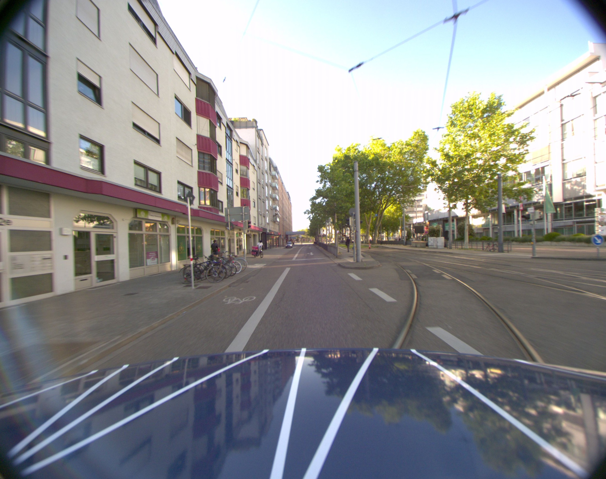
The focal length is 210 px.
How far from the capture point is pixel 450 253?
77.4 ft

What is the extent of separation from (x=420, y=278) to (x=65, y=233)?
45.1ft

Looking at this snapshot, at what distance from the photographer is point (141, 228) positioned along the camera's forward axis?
10636mm

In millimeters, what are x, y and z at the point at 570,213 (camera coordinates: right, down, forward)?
(46028, -4847, 36836)

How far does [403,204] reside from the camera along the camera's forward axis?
39392 mm

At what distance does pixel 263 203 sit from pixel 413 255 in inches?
1097

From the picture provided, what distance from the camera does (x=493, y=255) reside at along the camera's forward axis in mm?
19111

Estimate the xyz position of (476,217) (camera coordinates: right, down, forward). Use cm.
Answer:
(4127, -576, 5096)

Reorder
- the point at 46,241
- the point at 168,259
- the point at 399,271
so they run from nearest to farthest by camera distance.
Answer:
the point at 46,241
the point at 399,271
the point at 168,259

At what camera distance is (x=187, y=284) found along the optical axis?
28.4 feet

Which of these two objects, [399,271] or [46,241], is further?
[399,271]

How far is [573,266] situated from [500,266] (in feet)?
10.6

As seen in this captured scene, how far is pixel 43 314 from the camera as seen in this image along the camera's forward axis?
546 cm

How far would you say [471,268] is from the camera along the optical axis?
12.4 m

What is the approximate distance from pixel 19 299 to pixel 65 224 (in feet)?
8.30

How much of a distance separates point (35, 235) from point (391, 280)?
12402mm

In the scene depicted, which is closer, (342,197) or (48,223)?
(48,223)

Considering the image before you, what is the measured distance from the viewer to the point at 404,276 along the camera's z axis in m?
10.2

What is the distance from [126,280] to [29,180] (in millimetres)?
5268

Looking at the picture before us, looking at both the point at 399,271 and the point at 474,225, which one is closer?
the point at 399,271

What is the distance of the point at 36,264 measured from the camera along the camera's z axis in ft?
21.0

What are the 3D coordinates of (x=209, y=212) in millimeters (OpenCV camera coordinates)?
(-7391, -2275, 16653)

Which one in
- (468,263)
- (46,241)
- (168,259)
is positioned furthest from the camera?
(468,263)
